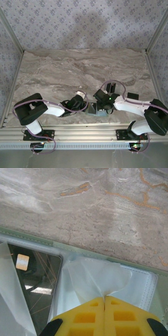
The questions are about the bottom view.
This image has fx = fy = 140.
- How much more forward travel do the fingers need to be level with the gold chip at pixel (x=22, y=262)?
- 1.7 centimeters ahead.
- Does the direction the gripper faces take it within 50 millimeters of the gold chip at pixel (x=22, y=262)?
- No
